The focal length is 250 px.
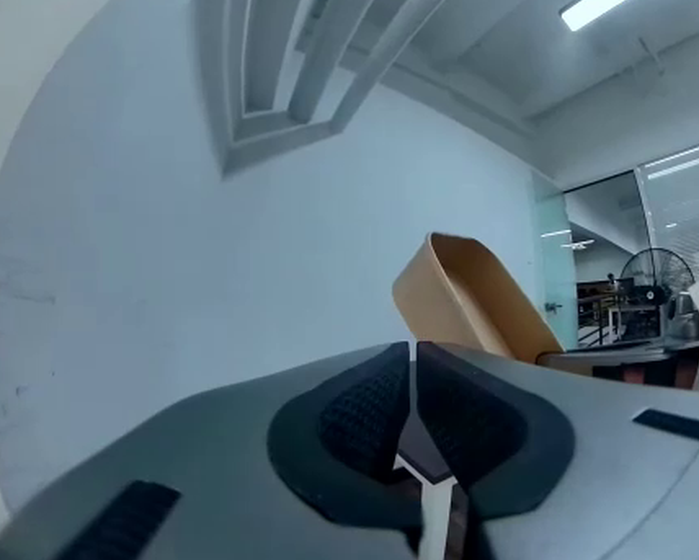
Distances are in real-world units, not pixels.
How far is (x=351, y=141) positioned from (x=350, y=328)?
1123mm

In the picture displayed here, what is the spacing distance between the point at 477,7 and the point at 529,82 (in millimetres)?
1311

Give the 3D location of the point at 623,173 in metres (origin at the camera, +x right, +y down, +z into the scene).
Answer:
(3.210, -1.119, 1.600)

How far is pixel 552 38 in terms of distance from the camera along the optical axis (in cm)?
117.4

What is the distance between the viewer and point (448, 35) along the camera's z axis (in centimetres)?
158.0

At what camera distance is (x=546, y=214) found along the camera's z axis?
2223mm

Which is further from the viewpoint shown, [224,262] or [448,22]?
[448,22]

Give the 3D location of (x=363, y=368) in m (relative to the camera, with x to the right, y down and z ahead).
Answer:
(0.004, 0.032, 0.091)

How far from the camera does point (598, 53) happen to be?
3.426 feet

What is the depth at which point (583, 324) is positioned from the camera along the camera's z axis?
2.89 m

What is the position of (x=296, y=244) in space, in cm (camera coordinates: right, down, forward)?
(-27.5, -17.8, 128.2)

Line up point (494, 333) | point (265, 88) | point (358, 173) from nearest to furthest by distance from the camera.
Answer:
point (494, 333) < point (265, 88) < point (358, 173)

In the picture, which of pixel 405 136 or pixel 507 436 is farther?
pixel 405 136

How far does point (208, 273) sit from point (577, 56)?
153.62 inches

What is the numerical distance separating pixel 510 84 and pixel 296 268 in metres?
3.30

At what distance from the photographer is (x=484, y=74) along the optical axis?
1980 mm

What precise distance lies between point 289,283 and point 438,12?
2696 mm

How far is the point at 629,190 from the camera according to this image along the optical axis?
5.964 ft

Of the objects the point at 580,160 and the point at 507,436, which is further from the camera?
the point at 580,160

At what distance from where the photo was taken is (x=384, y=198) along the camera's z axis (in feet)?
4.80

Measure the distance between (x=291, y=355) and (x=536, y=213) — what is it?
270.2cm

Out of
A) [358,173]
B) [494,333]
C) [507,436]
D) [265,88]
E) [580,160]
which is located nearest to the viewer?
[507,436]

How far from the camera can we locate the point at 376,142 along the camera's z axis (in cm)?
144.8
